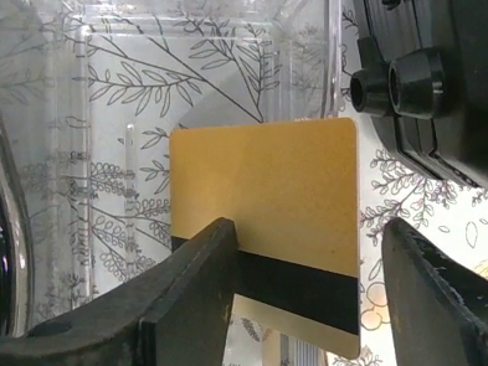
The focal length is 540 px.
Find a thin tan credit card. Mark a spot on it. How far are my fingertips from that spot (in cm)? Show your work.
Where the fingertips would meet: pixel (308, 229), depth ≈ 14.9 cm
Thin tan credit card: pixel (265, 175), depth ≈ 13.5 cm
Ahead = object depth - fingertip depth = 13.5 - 14.9 = -1.4 cm
Right of the fingertips ≈ -1.1 cm
Down from the fingertips ≈ -1.5 cm
Straight-line distance = √(ahead² + right² + down²) = √((-1.4)² + (-1.1)² + (-1.5)²) = 2.3 cm
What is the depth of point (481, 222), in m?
0.205
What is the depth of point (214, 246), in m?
0.118
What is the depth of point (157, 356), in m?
0.071
